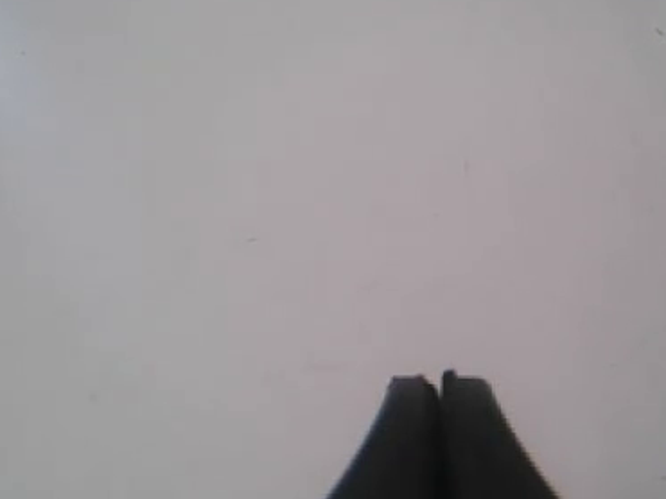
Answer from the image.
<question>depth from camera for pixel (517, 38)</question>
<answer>0.390 m</answer>
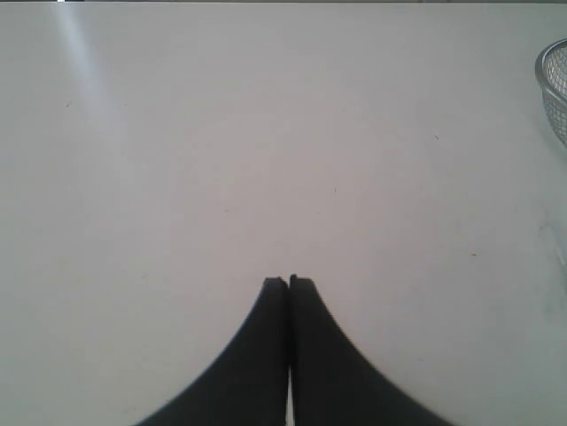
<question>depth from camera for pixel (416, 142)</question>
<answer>0.387 m</answer>
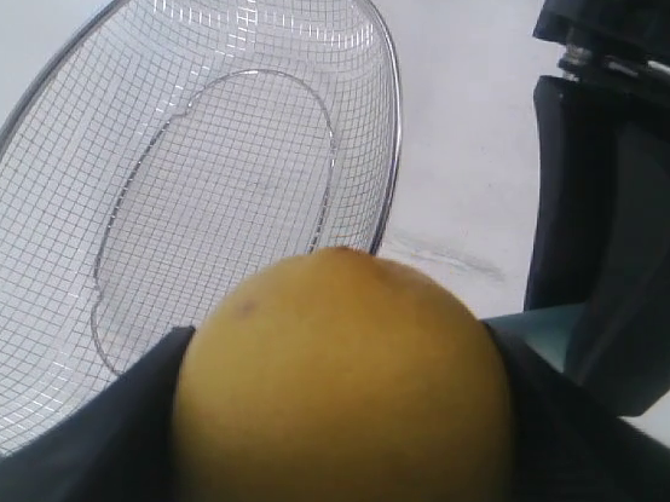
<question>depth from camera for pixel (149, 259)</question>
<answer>0.351 m</answer>
